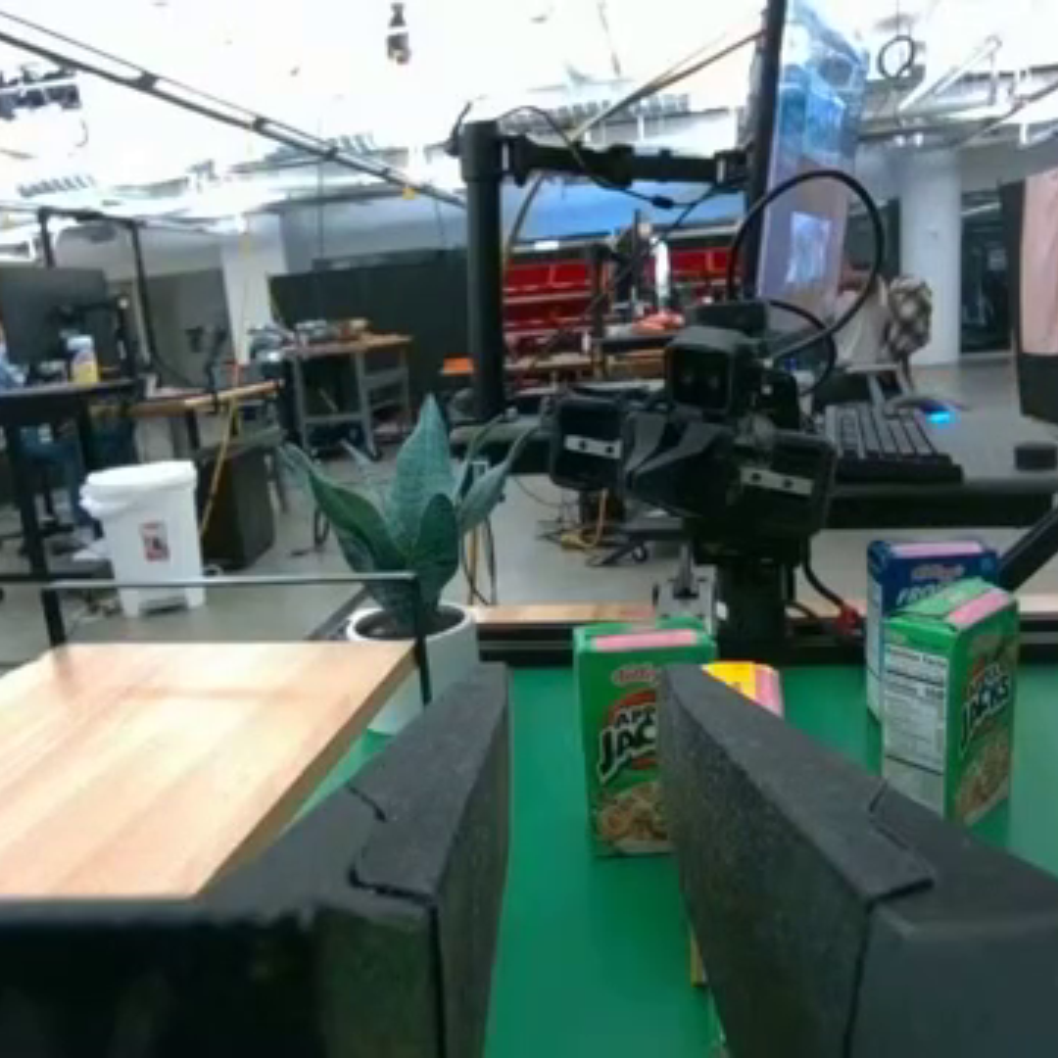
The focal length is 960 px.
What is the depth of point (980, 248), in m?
4.983
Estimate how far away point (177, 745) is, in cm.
36.4
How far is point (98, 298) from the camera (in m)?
4.615
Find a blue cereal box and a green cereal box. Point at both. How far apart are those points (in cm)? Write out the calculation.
Blue cereal box: pixel (912, 568), depth ≈ 61.7 cm
Green cereal box: pixel (624, 650), depth ≈ 49.6 cm
Gap in the image plane ≈ 20.7 cm
Depth gap = 61.7 − 49.6 = 12.1 cm
Straight-line distance = √(gap in the image plane² + depth gap²) = √(20.7² + 12.1²) = 24.0 cm
